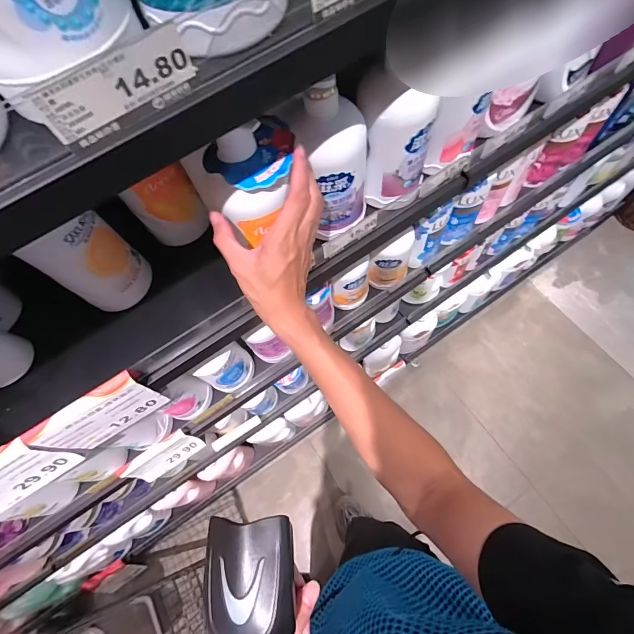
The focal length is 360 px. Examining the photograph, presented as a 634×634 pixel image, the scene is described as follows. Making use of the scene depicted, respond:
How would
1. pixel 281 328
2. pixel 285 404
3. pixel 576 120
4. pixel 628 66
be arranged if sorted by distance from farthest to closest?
pixel 285 404 → pixel 576 120 → pixel 628 66 → pixel 281 328

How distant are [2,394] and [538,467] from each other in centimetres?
164.1

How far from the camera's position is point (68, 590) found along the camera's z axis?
1.207 m

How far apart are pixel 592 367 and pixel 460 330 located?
0.568 metres

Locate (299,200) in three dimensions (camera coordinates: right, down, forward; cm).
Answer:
(-1.7, -11.2, 34.4)

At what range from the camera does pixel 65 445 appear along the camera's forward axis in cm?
47.0

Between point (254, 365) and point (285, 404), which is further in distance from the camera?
point (285, 404)

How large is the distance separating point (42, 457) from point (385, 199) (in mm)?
572

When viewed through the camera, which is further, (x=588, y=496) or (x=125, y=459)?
(x=588, y=496)

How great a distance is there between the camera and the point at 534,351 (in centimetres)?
160.2

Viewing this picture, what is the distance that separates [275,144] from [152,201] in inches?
7.77

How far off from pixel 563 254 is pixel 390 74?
1.743 meters

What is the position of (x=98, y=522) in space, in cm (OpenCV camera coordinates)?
(-58.4, 54.9, 95.4)

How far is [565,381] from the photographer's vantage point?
5.071ft

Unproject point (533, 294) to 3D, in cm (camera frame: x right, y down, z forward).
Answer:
(101.1, -10.4, 167.0)

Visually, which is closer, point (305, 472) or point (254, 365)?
point (254, 365)

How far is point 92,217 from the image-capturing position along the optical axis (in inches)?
16.11

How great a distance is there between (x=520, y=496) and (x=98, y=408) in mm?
1502

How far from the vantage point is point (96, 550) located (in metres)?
1.136

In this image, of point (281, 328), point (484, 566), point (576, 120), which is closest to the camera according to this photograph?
point (484, 566)

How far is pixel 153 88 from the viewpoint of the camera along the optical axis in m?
0.217

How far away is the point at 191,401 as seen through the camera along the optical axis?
683 millimetres

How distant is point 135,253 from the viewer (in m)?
0.492
